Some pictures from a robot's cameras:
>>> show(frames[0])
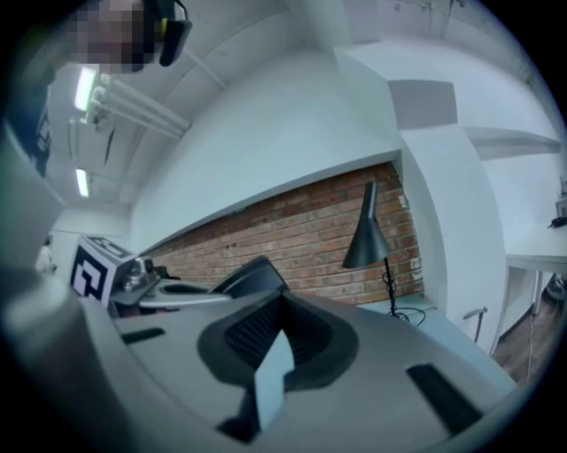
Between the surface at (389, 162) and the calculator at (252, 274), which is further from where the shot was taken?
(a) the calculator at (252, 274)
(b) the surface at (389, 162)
(b) the surface at (389, 162)
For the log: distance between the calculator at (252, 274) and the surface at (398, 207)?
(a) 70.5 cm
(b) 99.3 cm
(a) 70.5 cm
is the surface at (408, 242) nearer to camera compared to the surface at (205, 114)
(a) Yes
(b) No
(a) Yes
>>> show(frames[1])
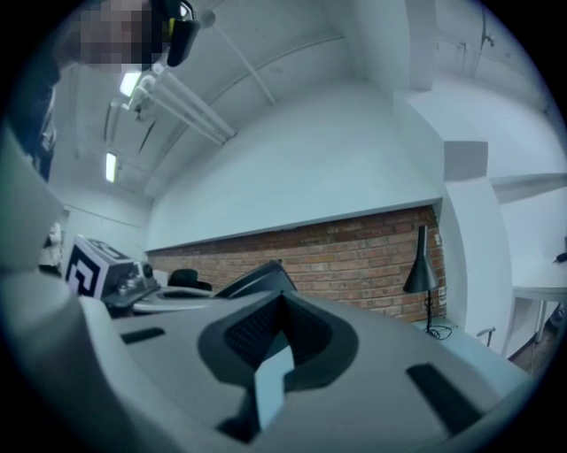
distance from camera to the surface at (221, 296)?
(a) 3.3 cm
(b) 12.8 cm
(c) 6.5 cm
(b) 12.8 cm
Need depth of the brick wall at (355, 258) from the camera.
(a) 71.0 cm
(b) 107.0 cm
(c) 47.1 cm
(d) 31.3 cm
(a) 71.0 cm
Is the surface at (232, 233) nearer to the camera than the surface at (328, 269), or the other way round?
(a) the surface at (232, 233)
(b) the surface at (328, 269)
(b) the surface at (328, 269)
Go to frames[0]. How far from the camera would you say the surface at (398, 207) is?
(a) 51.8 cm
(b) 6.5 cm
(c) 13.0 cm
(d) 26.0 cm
(a) 51.8 cm
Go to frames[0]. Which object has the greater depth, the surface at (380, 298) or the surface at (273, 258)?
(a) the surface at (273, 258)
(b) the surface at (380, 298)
(a) the surface at (273, 258)
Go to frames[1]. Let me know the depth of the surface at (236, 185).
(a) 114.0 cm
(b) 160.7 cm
(a) 114.0 cm
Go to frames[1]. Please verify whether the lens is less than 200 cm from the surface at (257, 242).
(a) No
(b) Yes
(b) Yes
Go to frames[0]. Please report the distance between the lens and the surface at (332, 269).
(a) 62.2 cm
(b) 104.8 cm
(a) 62.2 cm
